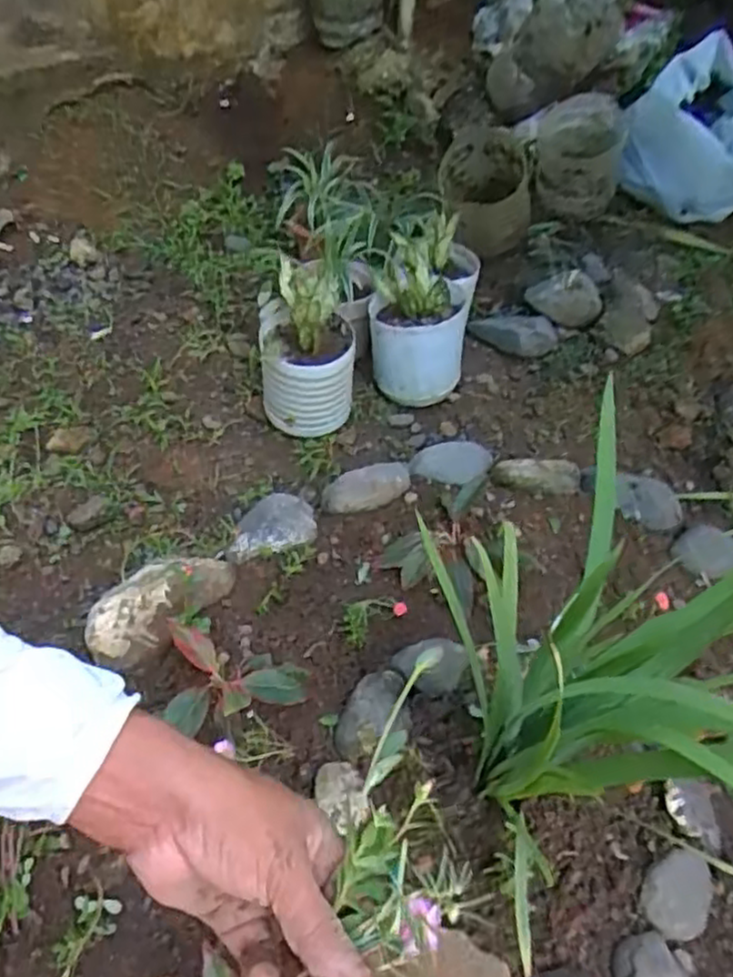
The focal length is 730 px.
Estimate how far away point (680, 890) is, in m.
0.71
